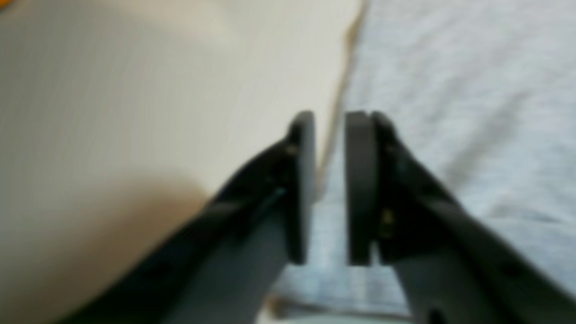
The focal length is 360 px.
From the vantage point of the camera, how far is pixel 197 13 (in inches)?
11.43

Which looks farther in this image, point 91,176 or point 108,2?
point 108,2

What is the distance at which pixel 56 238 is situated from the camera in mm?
210

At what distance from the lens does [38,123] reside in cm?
25.6

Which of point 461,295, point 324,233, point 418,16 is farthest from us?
point 418,16

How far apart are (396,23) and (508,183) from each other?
0.453 ft

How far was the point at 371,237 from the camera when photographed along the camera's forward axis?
0.10 m

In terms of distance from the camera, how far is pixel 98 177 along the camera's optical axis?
226 millimetres

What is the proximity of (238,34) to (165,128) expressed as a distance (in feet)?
0.29

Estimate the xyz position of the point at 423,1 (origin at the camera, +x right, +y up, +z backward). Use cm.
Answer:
(10.1, 12.0, -25.6)

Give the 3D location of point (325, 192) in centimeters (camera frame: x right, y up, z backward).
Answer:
(2.0, -1.6, -18.9)

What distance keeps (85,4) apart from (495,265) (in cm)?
35.9

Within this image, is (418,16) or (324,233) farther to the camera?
(418,16)

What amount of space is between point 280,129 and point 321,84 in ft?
0.14

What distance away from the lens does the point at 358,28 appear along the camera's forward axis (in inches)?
9.91

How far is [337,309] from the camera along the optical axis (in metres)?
0.16

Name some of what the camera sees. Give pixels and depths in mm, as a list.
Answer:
- T-shirt (537, 74): 201 mm

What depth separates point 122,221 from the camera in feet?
0.68
